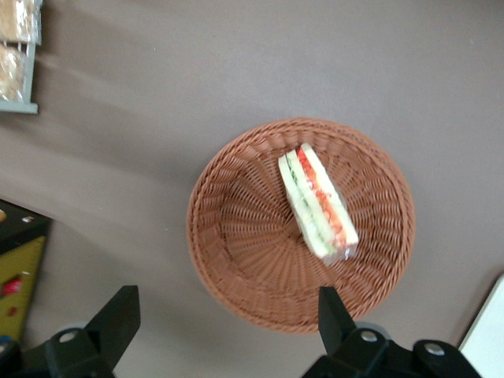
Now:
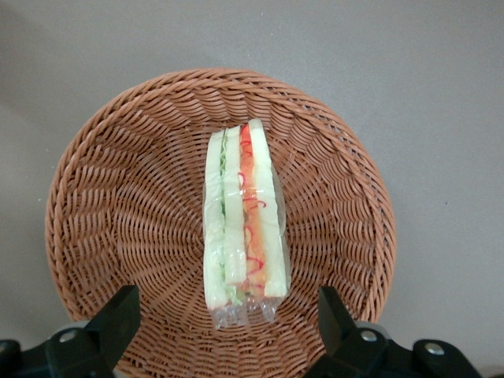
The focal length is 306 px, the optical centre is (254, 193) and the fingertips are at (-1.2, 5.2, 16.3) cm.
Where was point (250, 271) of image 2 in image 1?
[335, 233]
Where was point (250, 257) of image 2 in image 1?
[332, 226]
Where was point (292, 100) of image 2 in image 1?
[328, 128]
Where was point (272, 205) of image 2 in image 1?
[334, 194]
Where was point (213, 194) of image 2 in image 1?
[296, 196]
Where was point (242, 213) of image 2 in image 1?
[318, 203]
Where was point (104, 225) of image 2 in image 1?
[217, 234]
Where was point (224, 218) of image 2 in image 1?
[309, 208]
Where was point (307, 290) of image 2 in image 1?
[361, 244]
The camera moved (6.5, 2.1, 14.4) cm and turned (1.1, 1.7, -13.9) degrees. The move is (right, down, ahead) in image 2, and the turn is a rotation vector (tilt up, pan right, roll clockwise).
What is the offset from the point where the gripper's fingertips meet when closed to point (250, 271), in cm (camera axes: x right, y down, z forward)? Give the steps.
Match in image 1: (335, 233)
Lens distortion: small
Without the rotation = (335, 233) rotated by (-1.1, -1.7, 13.9) degrees = (313, 256)
Shift in x = 313 - 250 = 63 px
Pixels from centre = 313 - 254 = 59 px
Depth = (focal length * move right - pixels from centre * move ahead) / shift = (306 * 6.5 - 59 * 14.4) / 63 = (1989 - 849.6) / 63 = 1139.4 / 63 = 18.1 cm
Right of the camera = (x - centre x) * depth / focal length = (250 - 254) * 18.1 / 306 = -0.2 cm
Down from the camera = (y - centre y) * depth / focal length = (271 - 193) * 18.1 / 306 = 4.6 cm
From the fingertips = (right, down, depth) - fingertips = (-0.2, 4.6, 18.1) - (-1.2, 5.2, 16.3) = (1.0, -0.6, 1.8) cm
Would closing now pinch that exact spot? no
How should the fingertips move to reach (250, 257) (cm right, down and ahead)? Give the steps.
Match in image 1: (332, 226)
Lens distortion: small
Without the rotation = (332, 226) rotated by (-1.1, -1.7, 13.9) degrees = (312, 248)
Shift in x = 312 - 250 = 62 px
Pixels from centre = 312 - 254 = 58 px
Depth = (focal length * move right - pixels from centre * move ahead) / shift = (306 * 6.5 - 58 * 14.4) / 62 = (1989 - 835.2) / 62 = 1153.8 / 62 = 18.6 cm
Right of the camera = (x - centre x) * depth / focal length = (250 - 254) * 18.6 / 306 = -0.2 cm
Down from the camera = (y - centre y) * depth / focal length = (257 - 193) * 18.6 / 306 = 3.9 cm
From the fingertips = (right, down, depth) - fingertips = (-0.2, 3.9, 18.6) - (-1.2, 5.2, 16.3) = (1.0, -1.3, 2.3) cm
Would closing now pinch that exact spot? no
